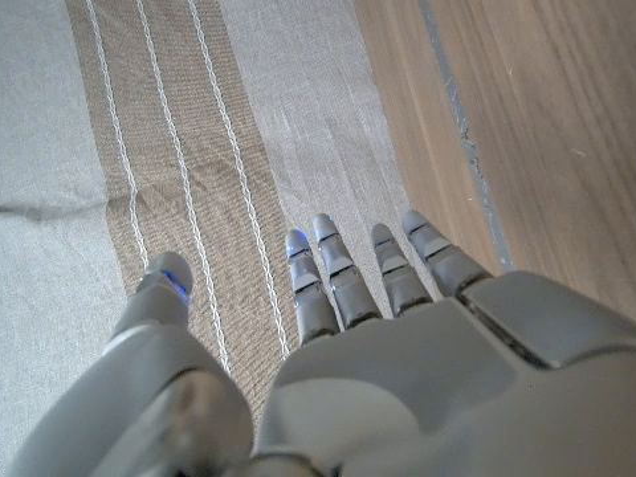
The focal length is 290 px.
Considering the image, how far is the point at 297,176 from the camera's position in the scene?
0.54m

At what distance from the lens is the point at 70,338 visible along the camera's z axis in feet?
1.83

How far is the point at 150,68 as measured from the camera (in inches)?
24.37

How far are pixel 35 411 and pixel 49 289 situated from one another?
201mm

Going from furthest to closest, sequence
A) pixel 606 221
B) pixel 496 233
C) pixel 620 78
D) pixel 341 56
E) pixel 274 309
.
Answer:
pixel 341 56, pixel 274 309, pixel 496 233, pixel 606 221, pixel 620 78

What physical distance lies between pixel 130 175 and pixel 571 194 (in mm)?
672

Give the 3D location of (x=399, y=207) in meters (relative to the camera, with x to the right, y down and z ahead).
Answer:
(0.143, -0.049, 0.512)

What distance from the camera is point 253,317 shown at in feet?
1.69

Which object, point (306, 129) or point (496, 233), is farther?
point (306, 129)

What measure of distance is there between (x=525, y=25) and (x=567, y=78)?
4.1 centimetres

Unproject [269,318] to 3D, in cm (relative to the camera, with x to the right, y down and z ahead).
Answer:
(-8.3, 12.8, 51.2)

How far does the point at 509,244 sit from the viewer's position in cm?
22.3

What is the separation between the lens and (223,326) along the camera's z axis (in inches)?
20.45

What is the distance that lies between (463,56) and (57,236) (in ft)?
2.36

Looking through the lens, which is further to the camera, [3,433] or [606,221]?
[3,433]

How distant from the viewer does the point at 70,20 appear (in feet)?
2.18

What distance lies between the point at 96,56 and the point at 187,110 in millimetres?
244

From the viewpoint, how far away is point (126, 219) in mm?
569

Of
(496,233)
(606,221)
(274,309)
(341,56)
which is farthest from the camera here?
(341,56)

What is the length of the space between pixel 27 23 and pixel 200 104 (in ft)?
1.51

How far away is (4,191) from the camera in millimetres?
630

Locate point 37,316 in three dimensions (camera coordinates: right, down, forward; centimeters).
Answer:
(-53.0, 13.6, 57.4)
